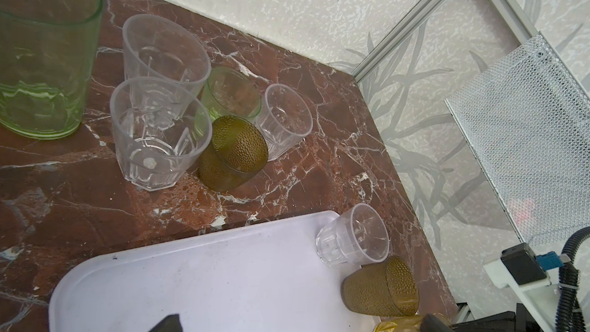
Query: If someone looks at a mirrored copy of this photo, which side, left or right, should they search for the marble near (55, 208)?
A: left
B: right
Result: B
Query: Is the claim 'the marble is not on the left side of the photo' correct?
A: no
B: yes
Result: A
